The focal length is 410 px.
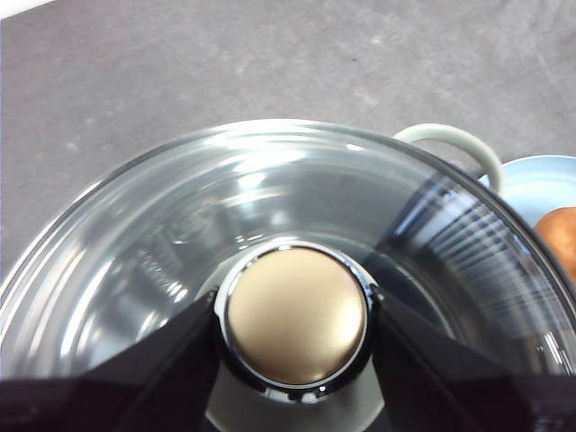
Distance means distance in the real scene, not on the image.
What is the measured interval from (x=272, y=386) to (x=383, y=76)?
386 mm

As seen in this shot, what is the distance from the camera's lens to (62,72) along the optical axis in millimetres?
431

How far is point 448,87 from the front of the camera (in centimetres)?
41.8

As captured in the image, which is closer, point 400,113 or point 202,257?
point 202,257

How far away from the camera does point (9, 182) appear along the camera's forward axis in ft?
1.243

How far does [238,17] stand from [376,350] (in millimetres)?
448

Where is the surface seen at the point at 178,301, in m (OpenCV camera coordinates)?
(-0.050, 0.037, 0.178)

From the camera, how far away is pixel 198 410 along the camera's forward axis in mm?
112

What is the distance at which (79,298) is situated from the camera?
6.22 inches

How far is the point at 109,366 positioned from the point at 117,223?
0.094 m

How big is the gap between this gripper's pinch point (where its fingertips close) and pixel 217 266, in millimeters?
58

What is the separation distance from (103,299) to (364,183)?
0.386 ft

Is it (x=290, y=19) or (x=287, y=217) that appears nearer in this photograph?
(x=287, y=217)

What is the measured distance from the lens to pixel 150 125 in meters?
0.394

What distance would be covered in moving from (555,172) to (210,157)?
32.0 cm

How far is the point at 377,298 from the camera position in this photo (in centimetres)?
11.9

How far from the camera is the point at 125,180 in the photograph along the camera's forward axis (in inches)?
6.73

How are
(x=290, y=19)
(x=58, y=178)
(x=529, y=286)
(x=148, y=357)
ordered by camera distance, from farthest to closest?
1. (x=290, y=19)
2. (x=58, y=178)
3. (x=529, y=286)
4. (x=148, y=357)

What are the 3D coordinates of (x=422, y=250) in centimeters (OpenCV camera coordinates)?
(5.4, 1.5, 17.4)

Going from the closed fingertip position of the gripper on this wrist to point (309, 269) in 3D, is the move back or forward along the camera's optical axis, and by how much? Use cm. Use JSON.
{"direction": "back", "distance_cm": 2.1}

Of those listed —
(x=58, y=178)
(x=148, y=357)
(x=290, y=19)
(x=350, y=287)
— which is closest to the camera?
(x=148, y=357)

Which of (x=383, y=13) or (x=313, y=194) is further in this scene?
(x=383, y=13)

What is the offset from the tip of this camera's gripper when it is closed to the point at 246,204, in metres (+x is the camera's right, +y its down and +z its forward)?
(-0.021, -0.032, 0.049)

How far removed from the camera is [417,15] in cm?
47.1

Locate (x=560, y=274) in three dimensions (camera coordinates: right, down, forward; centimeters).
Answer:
(10.2, 2.3, 15.9)

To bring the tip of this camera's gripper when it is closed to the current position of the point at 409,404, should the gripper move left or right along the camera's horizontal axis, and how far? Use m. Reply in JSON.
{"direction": "right", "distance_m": 0.028}

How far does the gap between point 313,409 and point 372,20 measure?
0.457m
